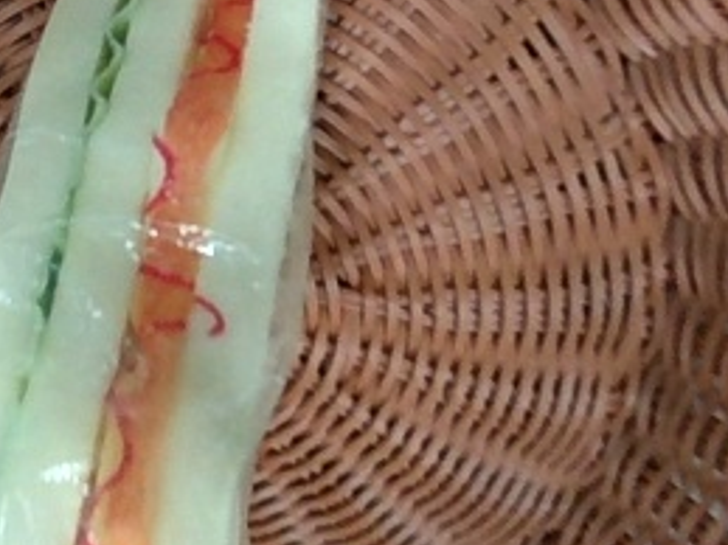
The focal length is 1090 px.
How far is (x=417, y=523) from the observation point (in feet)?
0.89

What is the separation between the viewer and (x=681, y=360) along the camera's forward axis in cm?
25.3

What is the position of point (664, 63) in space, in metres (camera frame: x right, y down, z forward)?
(0.060, -0.043, 0.229)

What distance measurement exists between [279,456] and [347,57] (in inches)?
3.94

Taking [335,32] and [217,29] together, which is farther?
[335,32]

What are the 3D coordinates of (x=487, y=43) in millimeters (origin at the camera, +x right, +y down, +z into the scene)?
(26, -48, 231)

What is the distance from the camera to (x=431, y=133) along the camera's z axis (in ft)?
0.78

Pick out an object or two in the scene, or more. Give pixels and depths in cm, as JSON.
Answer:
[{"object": "sandwich", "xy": [122, 332], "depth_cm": 17.9}, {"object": "basket", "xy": [642, 192], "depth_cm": 24.5}]

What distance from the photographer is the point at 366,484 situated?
0.27 metres

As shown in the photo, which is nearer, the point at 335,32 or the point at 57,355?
the point at 57,355

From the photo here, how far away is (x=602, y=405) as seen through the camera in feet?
0.86

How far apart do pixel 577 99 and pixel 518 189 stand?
2.3cm

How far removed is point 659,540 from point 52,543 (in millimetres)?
139

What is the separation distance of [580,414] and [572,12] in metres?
0.09

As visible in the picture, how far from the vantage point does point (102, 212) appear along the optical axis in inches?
7.14

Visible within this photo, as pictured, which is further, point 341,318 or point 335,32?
point 341,318

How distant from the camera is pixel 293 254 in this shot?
19.8 cm

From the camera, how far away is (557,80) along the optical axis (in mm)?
235
